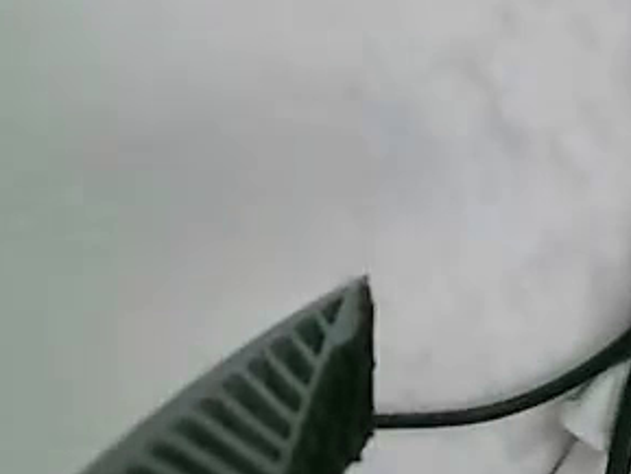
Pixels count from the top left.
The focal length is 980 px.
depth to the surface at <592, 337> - 228mm
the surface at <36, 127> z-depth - 272mm
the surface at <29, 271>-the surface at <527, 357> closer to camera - the surface at <527, 357>
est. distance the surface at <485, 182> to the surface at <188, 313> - 88mm
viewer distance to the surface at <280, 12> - 240mm
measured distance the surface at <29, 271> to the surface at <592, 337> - 152mm
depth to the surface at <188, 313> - 266mm
